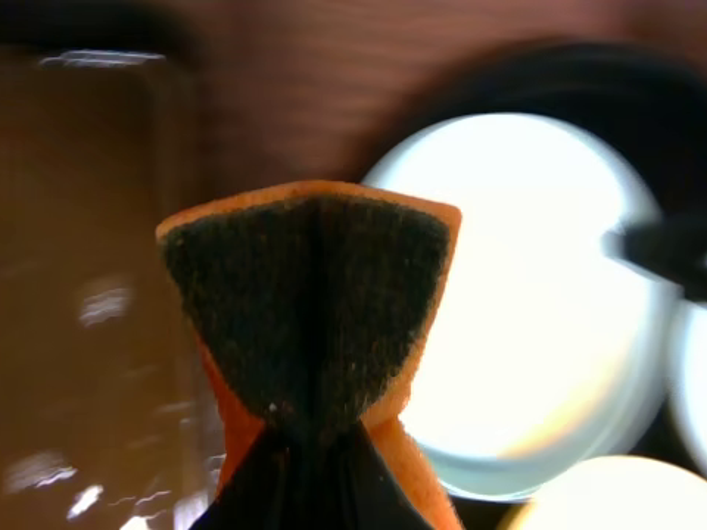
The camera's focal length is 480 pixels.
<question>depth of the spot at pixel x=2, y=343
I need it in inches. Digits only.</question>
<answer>7.1</answer>
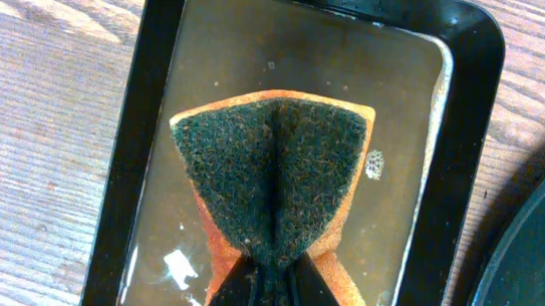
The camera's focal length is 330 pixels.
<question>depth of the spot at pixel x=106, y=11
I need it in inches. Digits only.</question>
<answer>7.7</answer>
